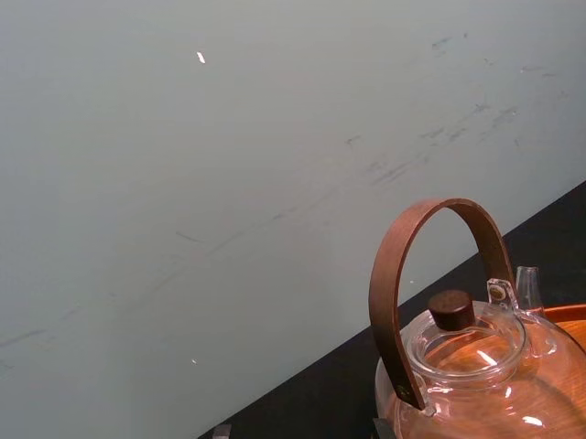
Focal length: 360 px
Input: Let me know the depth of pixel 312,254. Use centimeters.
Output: ~42.7 centimeters
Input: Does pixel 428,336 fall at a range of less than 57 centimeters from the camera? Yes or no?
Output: yes
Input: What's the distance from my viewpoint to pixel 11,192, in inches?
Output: ~13.2 inches
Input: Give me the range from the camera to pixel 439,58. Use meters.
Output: ~0.434 meters
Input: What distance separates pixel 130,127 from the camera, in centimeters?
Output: ~35.2 centimeters
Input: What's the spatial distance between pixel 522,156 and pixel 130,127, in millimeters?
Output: ~495 millimeters
